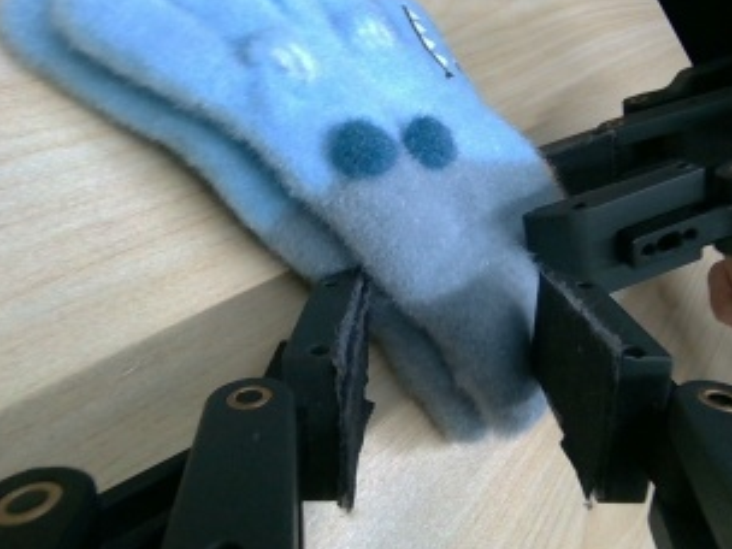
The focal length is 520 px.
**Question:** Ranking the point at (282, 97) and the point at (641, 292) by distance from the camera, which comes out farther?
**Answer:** point at (641, 292)

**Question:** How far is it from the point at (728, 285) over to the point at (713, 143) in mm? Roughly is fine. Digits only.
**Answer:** 53

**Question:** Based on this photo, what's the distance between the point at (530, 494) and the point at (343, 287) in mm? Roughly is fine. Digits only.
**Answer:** 84

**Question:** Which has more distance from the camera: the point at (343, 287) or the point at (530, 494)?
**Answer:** point at (530, 494)

